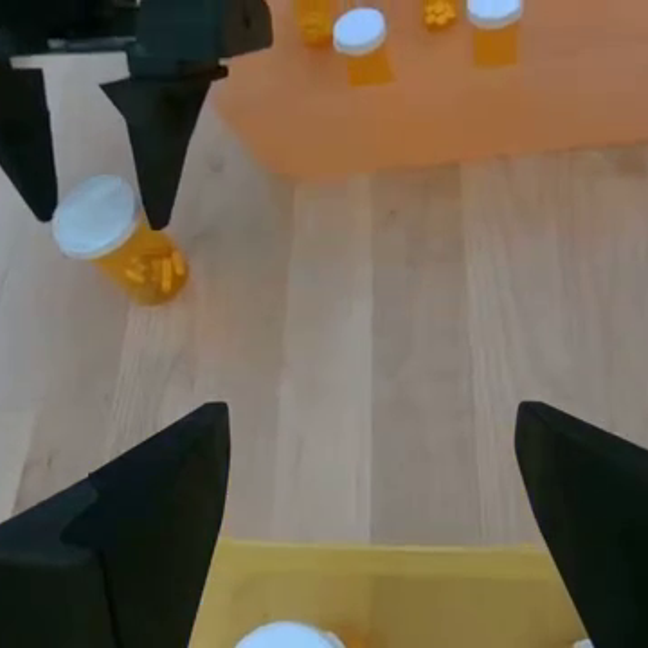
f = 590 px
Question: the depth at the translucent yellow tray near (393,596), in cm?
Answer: 24.0 centimetres

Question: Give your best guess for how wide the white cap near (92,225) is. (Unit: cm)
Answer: 4.4 centimetres

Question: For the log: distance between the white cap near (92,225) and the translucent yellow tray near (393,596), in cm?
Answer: 21.4 centimetres

